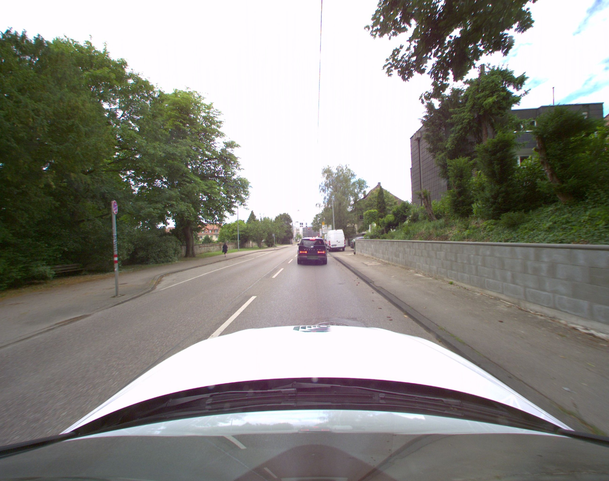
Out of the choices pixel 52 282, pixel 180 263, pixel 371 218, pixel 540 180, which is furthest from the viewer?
pixel 371 218

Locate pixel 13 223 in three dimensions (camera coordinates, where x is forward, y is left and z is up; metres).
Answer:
(9.50, 12.32, 0.63)

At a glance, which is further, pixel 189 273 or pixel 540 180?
pixel 189 273

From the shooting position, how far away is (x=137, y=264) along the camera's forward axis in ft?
59.2

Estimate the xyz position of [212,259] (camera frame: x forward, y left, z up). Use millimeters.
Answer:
(21820, 9216, -1915)

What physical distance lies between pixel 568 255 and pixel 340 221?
3938cm

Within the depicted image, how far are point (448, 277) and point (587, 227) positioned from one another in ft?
9.69

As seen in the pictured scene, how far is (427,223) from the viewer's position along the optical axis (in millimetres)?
12152

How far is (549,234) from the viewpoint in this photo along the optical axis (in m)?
5.63

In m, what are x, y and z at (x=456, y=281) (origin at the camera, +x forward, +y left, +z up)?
(6.35, -4.13, -1.18)

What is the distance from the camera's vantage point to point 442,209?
13.0 m

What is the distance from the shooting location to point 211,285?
8.17 m

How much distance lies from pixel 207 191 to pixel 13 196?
11.9 metres

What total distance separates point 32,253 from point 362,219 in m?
45.4

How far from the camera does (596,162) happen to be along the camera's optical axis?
6.32m

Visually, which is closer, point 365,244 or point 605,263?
point 605,263

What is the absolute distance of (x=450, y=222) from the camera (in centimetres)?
1109

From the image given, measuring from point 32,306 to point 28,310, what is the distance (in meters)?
0.43

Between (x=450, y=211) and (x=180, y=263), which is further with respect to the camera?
(x=180, y=263)

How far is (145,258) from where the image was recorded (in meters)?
17.9

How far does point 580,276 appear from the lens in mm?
3424

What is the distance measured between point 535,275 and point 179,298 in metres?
8.13

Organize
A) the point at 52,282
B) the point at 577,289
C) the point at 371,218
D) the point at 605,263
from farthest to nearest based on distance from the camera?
the point at 371,218 → the point at 52,282 → the point at 577,289 → the point at 605,263
